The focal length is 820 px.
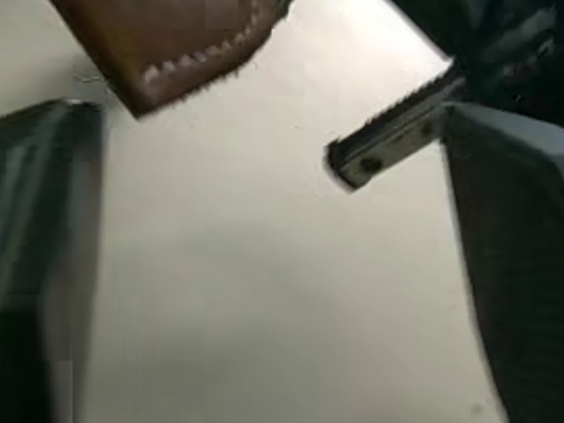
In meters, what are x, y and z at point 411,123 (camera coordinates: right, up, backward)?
(0.034, 0.024, -0.222)

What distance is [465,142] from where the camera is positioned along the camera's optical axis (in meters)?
0.093

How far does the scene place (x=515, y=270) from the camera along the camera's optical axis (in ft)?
0.265

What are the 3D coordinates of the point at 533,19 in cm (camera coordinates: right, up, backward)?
(5.9, 4.5, -19.4)

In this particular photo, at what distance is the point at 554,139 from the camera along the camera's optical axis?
8.2cm

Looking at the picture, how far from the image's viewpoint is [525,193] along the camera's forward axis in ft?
0.253

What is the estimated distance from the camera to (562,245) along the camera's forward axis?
2.77 inches

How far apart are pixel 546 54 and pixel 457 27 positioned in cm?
2.2

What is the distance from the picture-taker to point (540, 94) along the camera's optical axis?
0.204 m

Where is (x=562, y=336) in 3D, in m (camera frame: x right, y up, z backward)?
(0.023, -0.010, -0.072)

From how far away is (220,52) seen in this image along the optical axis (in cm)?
14.5

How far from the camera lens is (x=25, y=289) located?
59mm

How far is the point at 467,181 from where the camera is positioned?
9.4cm
